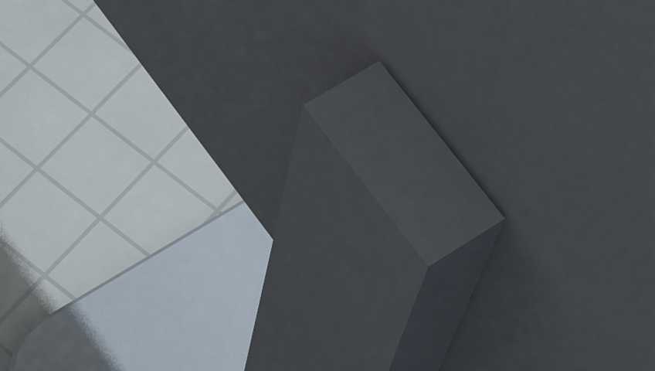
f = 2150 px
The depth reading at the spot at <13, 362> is 809 millimeters.
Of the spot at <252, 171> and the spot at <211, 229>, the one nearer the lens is the spot at <252, 171>.
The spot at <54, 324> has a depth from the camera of 816 millimeters.
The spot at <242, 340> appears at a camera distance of 822 millimeters.
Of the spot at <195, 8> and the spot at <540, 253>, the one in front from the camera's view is the spot at <540, 253>.
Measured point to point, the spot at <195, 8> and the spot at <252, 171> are 63 millimeters apart.
